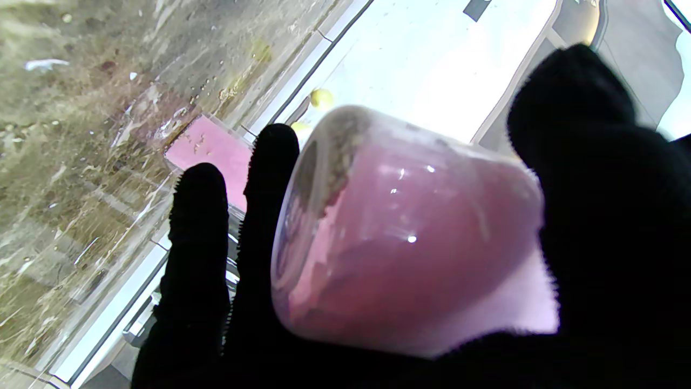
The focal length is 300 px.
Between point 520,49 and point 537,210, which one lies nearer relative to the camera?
point 537,210

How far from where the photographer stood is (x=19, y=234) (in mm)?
150

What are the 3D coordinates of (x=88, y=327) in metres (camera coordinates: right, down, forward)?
(-0.350, 0.189, 0.411)

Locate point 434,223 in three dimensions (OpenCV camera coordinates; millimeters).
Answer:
(24, 7, 71)

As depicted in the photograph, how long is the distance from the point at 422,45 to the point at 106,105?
554mm

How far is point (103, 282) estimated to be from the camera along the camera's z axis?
340 millimetres

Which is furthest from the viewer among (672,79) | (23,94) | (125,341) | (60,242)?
(672,79)

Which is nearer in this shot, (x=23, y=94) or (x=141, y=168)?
(x=23, y=94)

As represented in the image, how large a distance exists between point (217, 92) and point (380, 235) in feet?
0.812

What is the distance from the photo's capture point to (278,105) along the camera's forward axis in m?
0.528

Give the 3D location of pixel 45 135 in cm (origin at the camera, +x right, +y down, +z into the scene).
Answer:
(-12.4, -2.5, 12.4)

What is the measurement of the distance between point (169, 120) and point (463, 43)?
568 mm

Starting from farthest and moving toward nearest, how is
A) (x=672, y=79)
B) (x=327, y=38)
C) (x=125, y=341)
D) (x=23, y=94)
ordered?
(x=672, y=79)
(x=327, y=38)
(x=125, y=341)
(x=23, y=94)

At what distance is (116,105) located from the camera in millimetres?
152

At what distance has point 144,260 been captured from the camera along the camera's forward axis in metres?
0.469

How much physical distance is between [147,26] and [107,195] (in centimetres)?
13.1

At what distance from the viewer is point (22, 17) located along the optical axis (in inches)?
3.41

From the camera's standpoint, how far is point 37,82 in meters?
0.105

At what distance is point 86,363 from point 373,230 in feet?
1.891

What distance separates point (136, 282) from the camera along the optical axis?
0.447 meters

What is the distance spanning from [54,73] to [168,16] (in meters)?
0.059

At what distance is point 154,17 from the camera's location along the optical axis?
136 millimetres

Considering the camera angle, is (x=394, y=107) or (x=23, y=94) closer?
(x=23, y=94)
